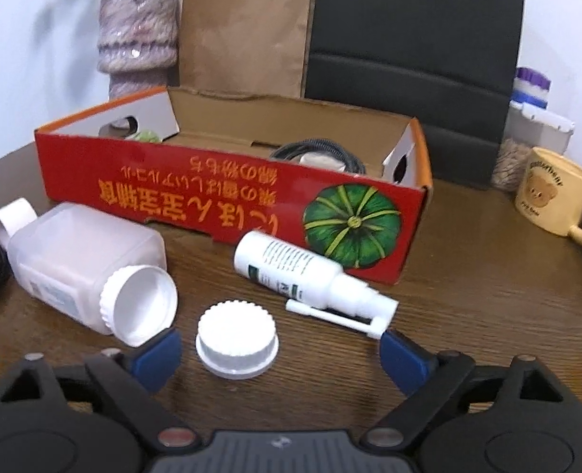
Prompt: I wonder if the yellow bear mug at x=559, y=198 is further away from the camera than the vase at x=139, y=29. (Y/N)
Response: N

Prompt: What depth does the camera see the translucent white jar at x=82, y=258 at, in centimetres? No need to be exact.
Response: 16 cm

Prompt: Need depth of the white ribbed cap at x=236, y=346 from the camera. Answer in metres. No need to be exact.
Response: 0.16 m

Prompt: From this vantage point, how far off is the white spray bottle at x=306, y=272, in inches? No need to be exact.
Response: 8 in

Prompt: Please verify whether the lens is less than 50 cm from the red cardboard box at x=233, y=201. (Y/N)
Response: Y

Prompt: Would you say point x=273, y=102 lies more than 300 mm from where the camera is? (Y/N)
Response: Y

